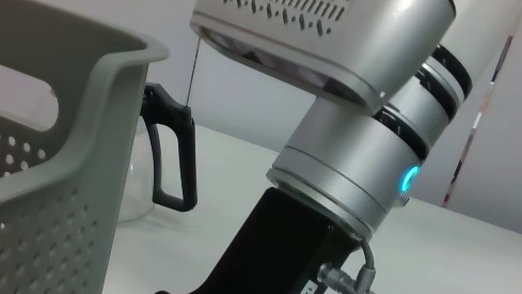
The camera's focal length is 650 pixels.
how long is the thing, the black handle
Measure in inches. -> About 4 inches.
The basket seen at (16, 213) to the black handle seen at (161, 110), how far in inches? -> About 13 inches.
